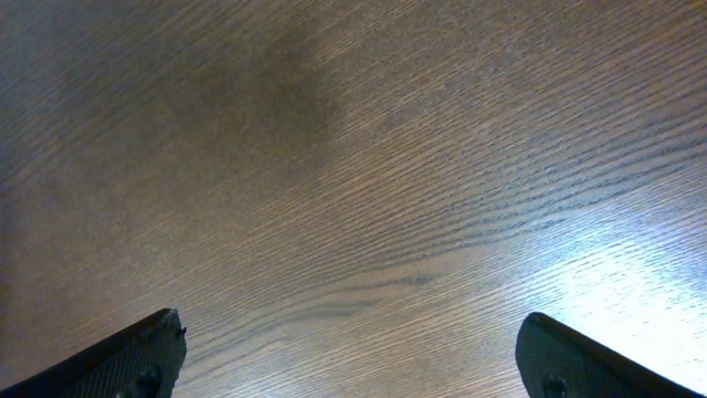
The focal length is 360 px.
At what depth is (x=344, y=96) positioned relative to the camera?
0.654 ft

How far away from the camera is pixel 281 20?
19.9cm

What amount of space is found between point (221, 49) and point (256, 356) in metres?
0.195

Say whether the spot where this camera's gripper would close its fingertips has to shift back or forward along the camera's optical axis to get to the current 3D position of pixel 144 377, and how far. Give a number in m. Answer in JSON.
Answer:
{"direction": "back", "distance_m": 0.017}

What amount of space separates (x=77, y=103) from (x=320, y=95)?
162 mm

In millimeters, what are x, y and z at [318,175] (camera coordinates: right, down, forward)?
(-18, -13, 209)

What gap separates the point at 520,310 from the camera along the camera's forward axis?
0.202 metres

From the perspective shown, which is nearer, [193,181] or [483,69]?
[483,69]

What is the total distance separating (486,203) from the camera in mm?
195

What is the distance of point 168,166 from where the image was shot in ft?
0.740

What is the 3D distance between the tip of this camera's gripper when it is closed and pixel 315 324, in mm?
140

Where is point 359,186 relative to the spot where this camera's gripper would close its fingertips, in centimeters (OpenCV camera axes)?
(0.5, -4.1, 11.1)

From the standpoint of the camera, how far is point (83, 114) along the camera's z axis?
0.755 feet

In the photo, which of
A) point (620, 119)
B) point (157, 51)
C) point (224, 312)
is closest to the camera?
point (620, 119)

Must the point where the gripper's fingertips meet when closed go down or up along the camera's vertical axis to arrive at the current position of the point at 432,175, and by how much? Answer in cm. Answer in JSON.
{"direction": "up", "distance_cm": 4.7}

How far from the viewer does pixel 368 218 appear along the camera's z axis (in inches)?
8.21

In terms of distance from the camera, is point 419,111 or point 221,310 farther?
point 221,310

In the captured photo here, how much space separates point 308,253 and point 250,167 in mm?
63

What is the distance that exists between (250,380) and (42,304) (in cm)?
16.8

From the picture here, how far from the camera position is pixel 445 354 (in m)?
0.214

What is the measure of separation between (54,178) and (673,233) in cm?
37.4

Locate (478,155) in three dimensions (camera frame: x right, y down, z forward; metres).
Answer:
(0.069, -0.023, 0.192)

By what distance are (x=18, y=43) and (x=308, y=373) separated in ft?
0.933

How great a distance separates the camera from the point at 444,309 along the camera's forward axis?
0.687 feet

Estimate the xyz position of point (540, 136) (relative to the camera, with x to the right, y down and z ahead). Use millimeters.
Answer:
(99, -32, 185)

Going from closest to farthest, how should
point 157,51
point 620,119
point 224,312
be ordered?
point 620,119 < point 157,51 < point 224,312

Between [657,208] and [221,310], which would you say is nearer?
[657,208]
